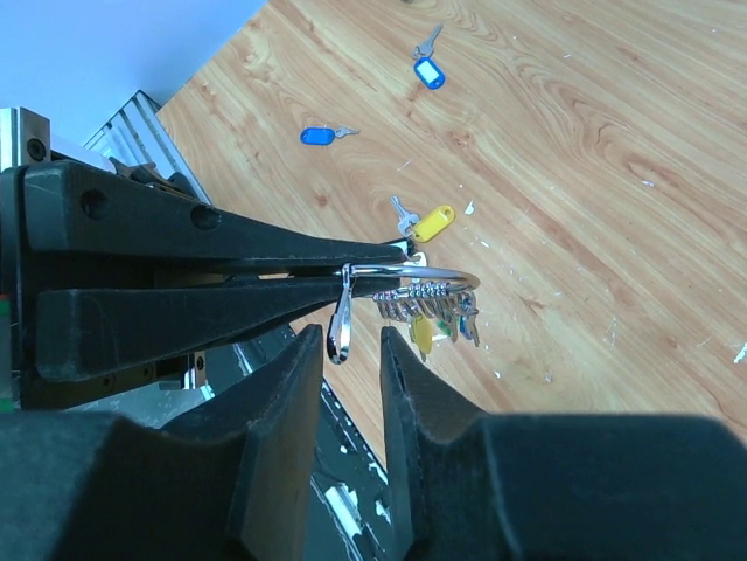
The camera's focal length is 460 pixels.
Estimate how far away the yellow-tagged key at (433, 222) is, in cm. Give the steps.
Actual size: about 4.9 cm
Edge pixels: (414, 238), (452, 208)
Apparent size = sqrt((452 - 414)^2 + (238 - 208)^2) = 48 px
Depth = focal length * actual size / apparent size = 460 * 4.9 / 48 = 47.0 cm
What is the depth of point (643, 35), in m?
0.446
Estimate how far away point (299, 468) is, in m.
0.103
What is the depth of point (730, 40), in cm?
41.4
